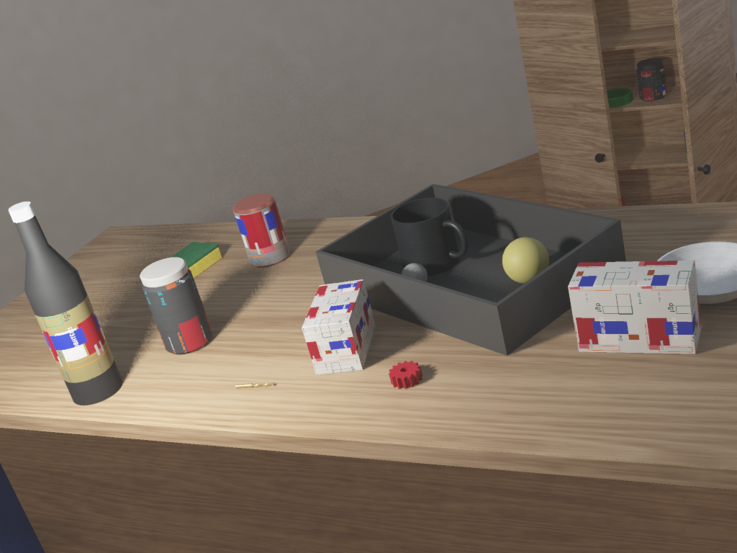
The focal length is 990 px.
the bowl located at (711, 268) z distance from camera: 1.35 meters
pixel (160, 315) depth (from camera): 1.47 meters
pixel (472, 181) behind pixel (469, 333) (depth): 2.84 meters
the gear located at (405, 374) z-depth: 1.28 meters
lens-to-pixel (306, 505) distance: 2.53 meters
